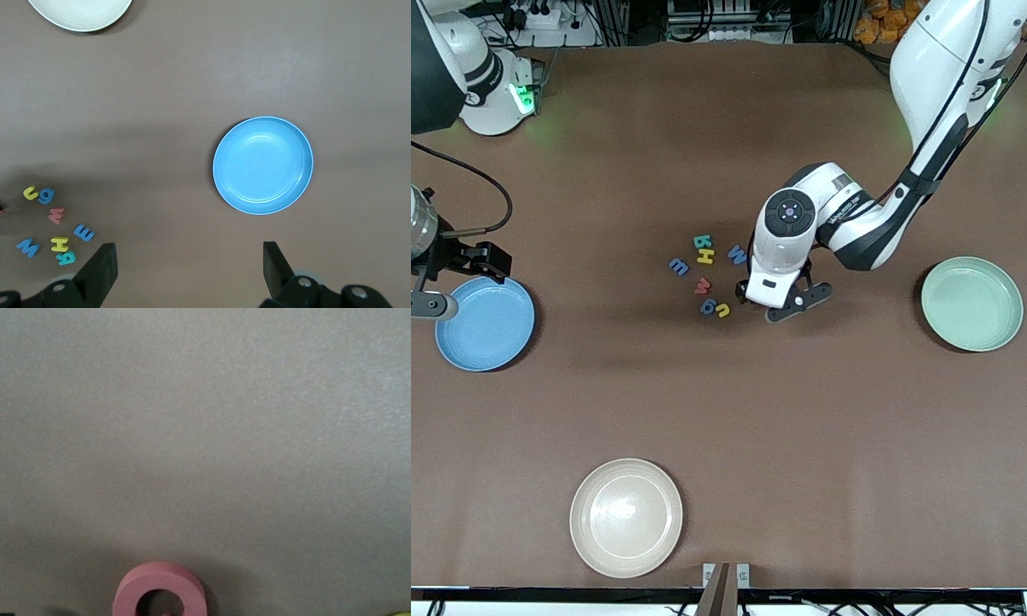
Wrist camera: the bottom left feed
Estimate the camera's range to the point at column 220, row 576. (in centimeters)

16.2

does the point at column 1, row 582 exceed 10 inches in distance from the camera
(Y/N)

N

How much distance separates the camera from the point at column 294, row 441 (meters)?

0.154

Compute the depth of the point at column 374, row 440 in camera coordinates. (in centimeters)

15.6

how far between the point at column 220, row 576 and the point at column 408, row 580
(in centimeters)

6.5

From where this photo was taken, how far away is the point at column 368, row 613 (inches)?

6.6

